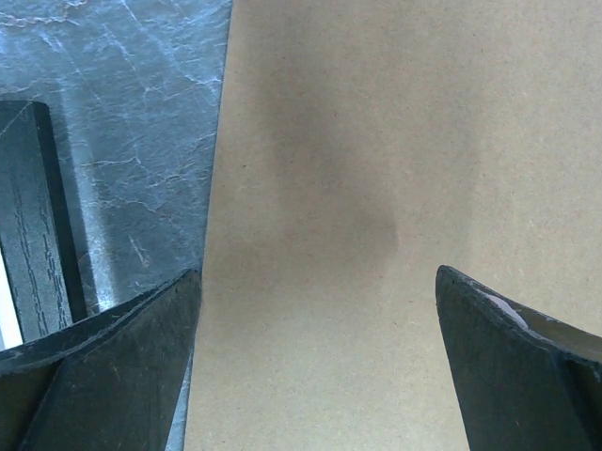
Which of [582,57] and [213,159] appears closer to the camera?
[213,159]

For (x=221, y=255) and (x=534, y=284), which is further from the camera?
(x=534, y=284)

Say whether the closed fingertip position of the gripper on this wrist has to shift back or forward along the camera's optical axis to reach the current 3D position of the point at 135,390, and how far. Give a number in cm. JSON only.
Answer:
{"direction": "back", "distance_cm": 5.1}

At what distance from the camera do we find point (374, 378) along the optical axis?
0.18m

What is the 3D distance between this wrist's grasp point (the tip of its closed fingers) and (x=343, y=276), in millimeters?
23

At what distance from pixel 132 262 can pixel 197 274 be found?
2.3 cm

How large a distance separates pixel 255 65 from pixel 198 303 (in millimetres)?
87

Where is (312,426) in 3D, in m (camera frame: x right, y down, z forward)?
(0.005, 0.089, 0.180)

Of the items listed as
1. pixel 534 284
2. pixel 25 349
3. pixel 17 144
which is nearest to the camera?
pixel 25 349

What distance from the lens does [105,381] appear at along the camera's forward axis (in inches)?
3.36

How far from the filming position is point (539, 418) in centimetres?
7.6

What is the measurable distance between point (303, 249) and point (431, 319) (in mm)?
72

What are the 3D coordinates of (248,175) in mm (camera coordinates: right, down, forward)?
(-19, -18, 150)

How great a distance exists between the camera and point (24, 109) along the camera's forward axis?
11.8 centimetres

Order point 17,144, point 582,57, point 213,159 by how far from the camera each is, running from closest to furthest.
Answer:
point 17,144, point 213,159, point 582,57

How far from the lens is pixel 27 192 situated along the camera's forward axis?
12.3cm

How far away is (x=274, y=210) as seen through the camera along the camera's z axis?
156mm

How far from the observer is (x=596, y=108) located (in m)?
0.18

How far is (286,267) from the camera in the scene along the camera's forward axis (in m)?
0.16

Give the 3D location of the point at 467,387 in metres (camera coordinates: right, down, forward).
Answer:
(0.048, 0.047, 0.114)

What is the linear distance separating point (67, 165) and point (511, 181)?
0.18m

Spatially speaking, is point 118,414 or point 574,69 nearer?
point 118,414

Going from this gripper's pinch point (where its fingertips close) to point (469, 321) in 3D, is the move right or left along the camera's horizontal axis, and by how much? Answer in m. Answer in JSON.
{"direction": "right", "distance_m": 0.042}

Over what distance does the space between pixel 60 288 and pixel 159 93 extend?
7.1 centimetres

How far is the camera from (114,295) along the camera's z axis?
0.486ft

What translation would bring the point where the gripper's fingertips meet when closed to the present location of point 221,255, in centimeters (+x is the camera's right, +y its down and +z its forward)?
(-3.5, -0.8, 0.5)

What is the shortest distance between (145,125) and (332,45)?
7.2 centimetres
